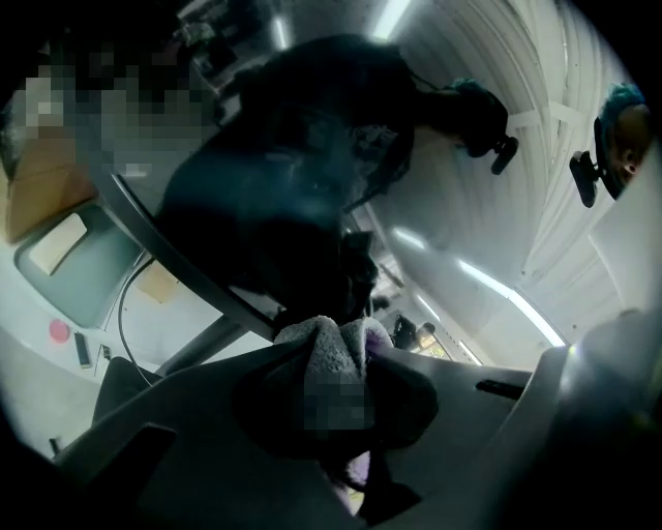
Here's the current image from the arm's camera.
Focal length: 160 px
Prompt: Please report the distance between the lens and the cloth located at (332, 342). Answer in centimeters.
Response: 9.3 cm

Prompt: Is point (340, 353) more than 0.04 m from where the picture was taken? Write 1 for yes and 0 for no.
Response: 1

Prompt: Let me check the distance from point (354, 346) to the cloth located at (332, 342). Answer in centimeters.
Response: 1.4 cm

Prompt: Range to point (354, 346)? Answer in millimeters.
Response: 88 mm

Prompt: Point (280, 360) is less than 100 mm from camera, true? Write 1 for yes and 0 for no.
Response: 1

